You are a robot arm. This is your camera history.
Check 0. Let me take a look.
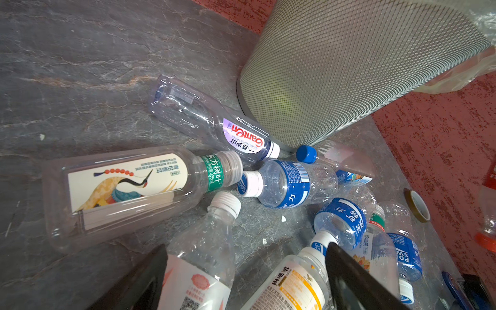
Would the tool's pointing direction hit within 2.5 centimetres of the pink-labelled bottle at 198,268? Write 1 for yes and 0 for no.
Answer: 0
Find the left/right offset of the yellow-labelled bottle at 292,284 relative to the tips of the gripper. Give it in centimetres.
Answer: 4.8 to the right
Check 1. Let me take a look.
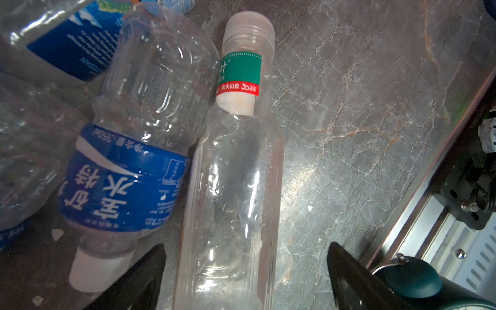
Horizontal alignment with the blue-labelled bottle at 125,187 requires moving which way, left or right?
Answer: left
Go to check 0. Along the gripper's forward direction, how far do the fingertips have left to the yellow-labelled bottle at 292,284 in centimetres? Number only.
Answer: 3.9
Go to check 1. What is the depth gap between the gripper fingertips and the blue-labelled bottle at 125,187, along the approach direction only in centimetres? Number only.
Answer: 1.3
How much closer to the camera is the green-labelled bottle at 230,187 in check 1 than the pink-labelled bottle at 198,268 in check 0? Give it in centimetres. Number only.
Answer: 2.4
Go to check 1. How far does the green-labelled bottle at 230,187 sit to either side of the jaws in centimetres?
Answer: 0.8 to the left
